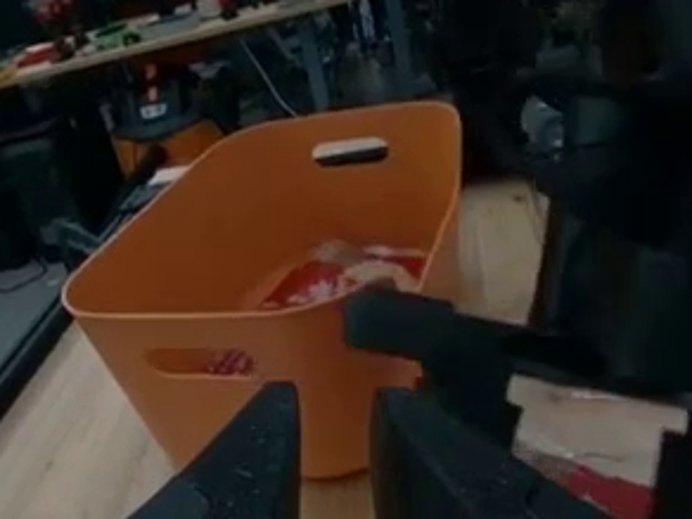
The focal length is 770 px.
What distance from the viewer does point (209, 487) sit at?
0.233 ft

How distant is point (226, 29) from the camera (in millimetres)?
2631

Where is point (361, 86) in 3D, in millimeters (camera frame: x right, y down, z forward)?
(53, -701, 3169)

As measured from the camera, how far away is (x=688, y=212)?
231mm

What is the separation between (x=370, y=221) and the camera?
1.951 ft

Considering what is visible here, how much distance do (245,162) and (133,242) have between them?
14.1cm

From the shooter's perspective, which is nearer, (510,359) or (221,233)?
(510,359)

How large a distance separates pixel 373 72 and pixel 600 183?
10.114ft

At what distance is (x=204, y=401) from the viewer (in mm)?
395

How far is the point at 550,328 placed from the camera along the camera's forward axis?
0.821 ft

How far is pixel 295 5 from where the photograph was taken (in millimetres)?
2603

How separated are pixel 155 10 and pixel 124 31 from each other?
0.261 metres

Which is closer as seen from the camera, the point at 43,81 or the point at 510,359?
the point at 510,359

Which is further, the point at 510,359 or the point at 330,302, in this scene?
the point at 330,302

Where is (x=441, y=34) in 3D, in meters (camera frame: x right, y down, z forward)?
(0.077, -0.185, 0.649)

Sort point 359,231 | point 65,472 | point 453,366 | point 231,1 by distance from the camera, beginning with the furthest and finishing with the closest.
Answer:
point 231,1
point 359,231
point 65,472
point 453,366

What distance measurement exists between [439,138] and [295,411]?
1.533 feet

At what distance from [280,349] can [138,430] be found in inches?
6.40

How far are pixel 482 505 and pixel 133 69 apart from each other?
3.025m

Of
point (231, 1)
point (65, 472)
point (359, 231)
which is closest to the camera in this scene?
point (65, 472)

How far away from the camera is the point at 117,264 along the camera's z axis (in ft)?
1.493

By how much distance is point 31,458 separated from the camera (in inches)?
18.48

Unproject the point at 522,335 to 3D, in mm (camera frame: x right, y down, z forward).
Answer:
(55, 24, 246)
